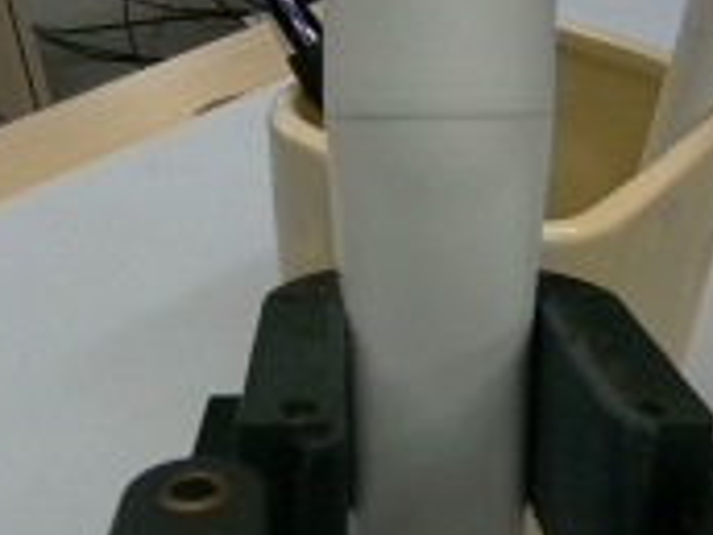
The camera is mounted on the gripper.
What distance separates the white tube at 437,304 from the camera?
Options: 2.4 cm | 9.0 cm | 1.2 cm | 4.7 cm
9.0 cm
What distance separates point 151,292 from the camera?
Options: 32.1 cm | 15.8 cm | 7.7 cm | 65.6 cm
32.1 cm
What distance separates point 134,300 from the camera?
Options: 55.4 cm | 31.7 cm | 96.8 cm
31.7 cm
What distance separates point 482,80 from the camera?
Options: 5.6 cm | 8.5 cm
8.5 cm
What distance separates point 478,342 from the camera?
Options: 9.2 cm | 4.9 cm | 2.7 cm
9.2 cm
